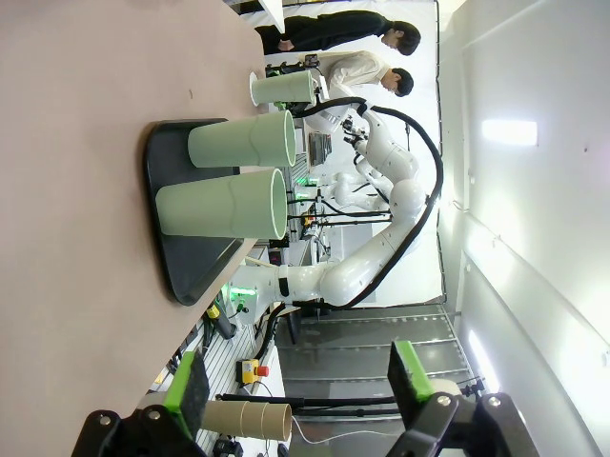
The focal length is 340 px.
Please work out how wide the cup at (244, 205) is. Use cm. 7.0
